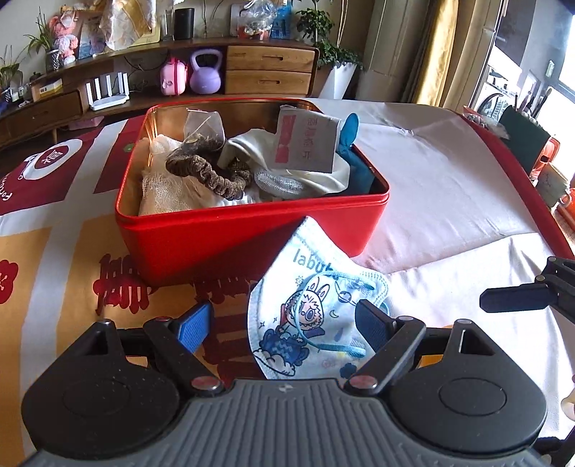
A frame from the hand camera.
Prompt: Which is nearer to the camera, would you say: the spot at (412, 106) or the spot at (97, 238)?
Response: The spot at (97, 238).

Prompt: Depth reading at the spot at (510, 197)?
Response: 319 mm.

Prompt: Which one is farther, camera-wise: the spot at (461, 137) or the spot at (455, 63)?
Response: The spot at (455, 63).

